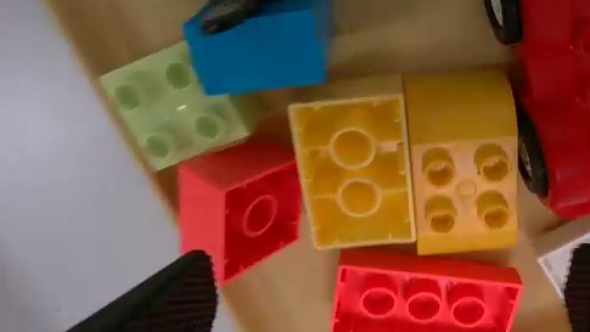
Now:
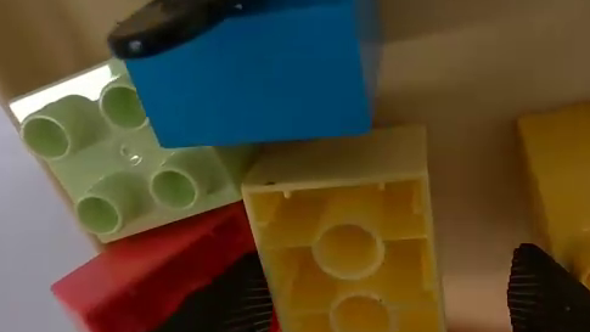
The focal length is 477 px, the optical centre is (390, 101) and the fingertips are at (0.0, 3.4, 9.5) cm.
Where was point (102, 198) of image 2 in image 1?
[161, 136]
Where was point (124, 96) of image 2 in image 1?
[179, 68]
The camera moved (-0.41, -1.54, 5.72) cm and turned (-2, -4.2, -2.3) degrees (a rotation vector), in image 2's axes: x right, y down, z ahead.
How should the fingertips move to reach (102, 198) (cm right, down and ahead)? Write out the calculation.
Same point in image 1: (161, 136)
Lens distortion: small
Corrected for the turn = (161, 136) rotated by (2, 4.2, 2.3) degrees = (202, 110)
Parallax in x = 202 - 102 = 100 px
Pixels from centre = 202 - 390 = -188 px
Depth = (focal length * move right - pixels from centre * move ahead) / parallax = (477 * (-0.41) - (-188) * 5.72) / 100 = (-195.57 - (-1075.36)) / 100 = 879.79 / 100 = 8.8 cm
Right of the camera = (x - centre x) * depth / focal length = (102 - 390) * 8.8 / 477 = -5.3 cm
Down from the camera = (y - centre y) * depth / focal length = (198 - 101) * 8.8 / 477 = 1.8 cm
Offset = (right, down, depth) - fingertips = (-5.3, 1.8, 8.8) - (0.0, 3.4, 9.5) = (-5.3, -1.6, -0.7) cm
Would closing now pinch that exact spot? no
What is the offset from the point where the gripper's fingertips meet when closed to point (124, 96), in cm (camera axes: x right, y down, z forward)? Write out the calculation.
Same point in image 1: (179, 68)
Lens distortion: small
Corrected for the turn = (179, 68) rotated by (2, 4.2, 2.3) degrees = (221, 45)
Parallax in x = 221 - 124 = 97 px
Pixels from centre = 221 - 390 = -169 px
Depth = (focal length * move right - pixels from centre * move ahead) / parallax = (477 * (-0.41) - (-169) * 5.72) / 97 = (-195.57 - (-966.68)) / 97 = 771.11 / 97 = 7.9 cm
Right of the camera = (x - centre x) * depth / focal length = (124 - 390) * 7.9 / 477 = -4.4 cm
Down from the camera = (y - centre y) * depth / focal length = (96 - 101) * 7.9 / 477 = -0.1 cm
Offset = (right, down, depth) - fingertips = (-4.4, -0.1, 7.9) - (0.0, 3.4, 9.5) = (-4.4, -3.5, -1.6) cm
Would closing now pinch that exact spot? no
